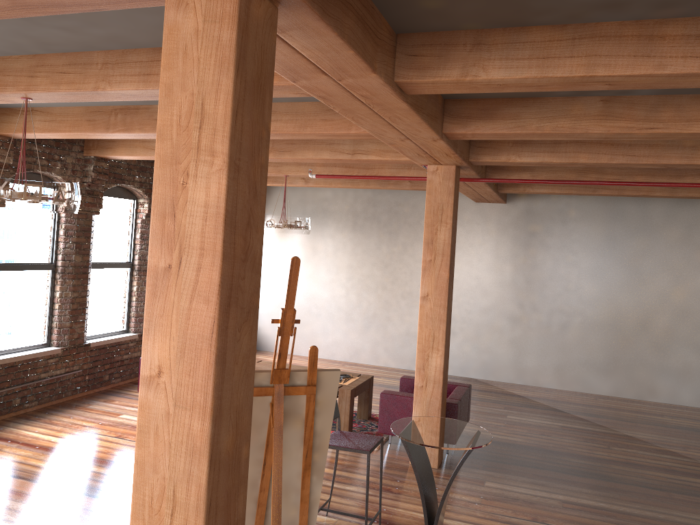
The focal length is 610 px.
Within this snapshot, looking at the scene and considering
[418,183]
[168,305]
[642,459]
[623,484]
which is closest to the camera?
[168,305]

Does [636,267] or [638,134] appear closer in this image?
[638,134]

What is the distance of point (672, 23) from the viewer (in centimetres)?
290

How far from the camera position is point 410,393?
6.74 meters

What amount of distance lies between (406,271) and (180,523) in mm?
9216

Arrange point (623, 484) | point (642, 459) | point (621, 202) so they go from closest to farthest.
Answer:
point (623, 484)
point (642, 459)
point (621, 202)

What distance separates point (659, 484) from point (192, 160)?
610cm

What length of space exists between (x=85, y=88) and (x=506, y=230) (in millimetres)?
7929

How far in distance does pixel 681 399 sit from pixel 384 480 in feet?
20.4

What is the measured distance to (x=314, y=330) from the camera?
1162cm

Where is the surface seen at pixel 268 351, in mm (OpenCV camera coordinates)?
(-1606, 2304, 11907)

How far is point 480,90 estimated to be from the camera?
341 centimetres

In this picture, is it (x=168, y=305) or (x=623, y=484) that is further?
(x=623, y=484)

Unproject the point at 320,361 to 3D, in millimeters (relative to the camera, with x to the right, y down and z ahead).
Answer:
(-538, 2359, 11211)

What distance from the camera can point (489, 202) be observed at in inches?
411

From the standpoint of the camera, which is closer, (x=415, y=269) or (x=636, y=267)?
(x=636, y=267)

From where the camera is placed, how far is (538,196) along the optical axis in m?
10.4

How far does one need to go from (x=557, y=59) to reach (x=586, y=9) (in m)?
0.28

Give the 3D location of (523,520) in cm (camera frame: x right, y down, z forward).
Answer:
(145, 239, 505)

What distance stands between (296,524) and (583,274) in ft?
26.4

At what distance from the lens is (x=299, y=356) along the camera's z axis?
11.6 metres

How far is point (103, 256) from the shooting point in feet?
27.8

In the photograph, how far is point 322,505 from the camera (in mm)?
4756
